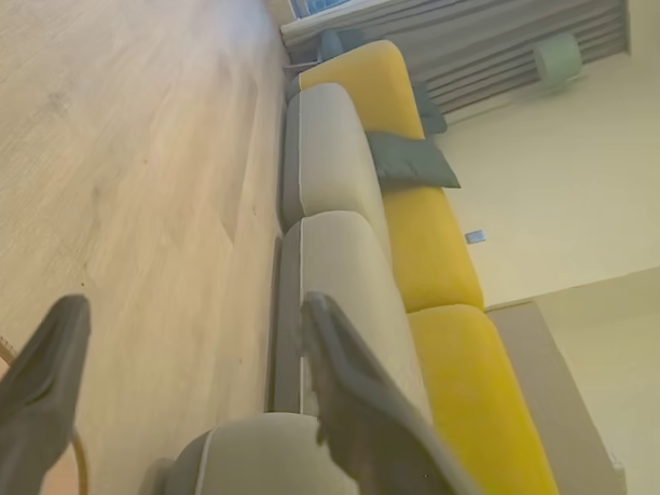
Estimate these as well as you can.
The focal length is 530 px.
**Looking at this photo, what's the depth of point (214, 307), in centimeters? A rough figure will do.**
127

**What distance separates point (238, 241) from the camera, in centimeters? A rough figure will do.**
160

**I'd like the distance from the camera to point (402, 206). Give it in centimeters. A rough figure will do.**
289

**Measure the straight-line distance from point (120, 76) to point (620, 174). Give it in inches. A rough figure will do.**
111

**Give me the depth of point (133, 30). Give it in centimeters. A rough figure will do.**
127

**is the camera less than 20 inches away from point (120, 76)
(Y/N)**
N.

